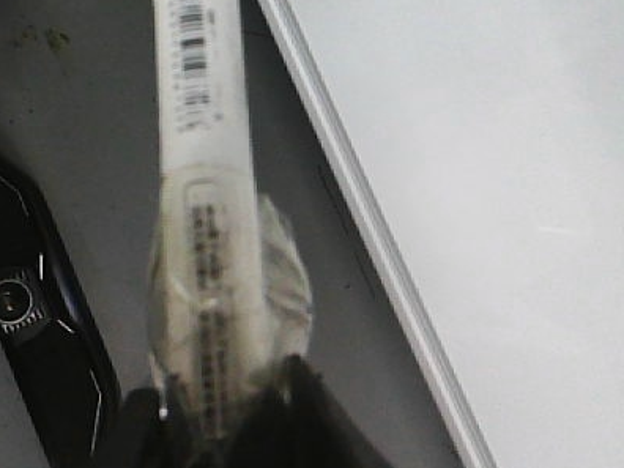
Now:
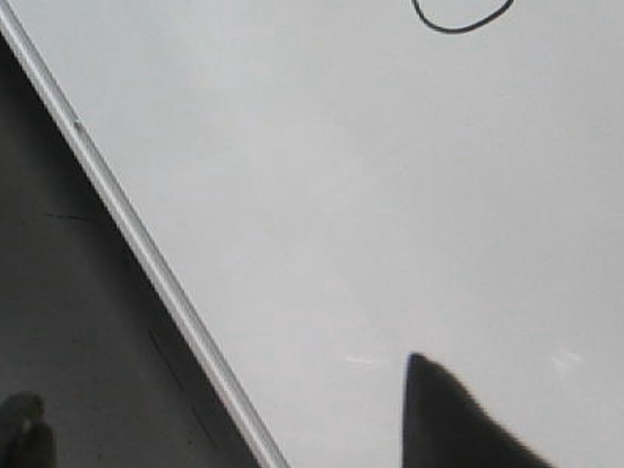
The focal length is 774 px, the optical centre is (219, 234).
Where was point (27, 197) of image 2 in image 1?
hidden
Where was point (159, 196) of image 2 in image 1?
[353, 58]
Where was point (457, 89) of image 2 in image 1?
out of view
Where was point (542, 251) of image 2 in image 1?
out of view
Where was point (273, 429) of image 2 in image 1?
[454, 358]
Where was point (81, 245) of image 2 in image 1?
[256, 65]
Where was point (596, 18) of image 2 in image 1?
out of view
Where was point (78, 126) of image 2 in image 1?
out of view
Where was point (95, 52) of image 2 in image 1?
out of view
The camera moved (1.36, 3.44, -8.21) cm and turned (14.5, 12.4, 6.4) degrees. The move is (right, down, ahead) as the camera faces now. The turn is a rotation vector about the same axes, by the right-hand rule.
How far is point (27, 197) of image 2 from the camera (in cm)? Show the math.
In image 1: hidden, so can't triangulate
Depth: about 123.9 cm
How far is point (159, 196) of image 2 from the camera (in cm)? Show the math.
In image 1: (353, 58)
Lens distortion: small
With the camera's turn undone = (353, 58) rotated by (-14.5, -12.4, -6.4) degrees = (174, 254)
Parallax in y = 254 - 196 = 58 px
Pixels from centre = 254 - 234 = 20 px
Depth = (focal length * move down - pixels from centre * move ahead) / parallax = (774 * 3.44 - 20 * (-8.21)) / 58 = (2662.56 - (-164.2)) / 58 = 2826.76 / 58 = 48.7 cm
